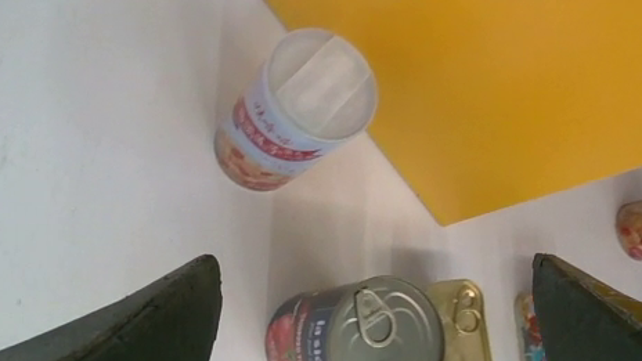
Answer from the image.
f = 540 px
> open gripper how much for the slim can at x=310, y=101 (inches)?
2.2
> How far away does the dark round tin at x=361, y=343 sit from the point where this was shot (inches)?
11.4
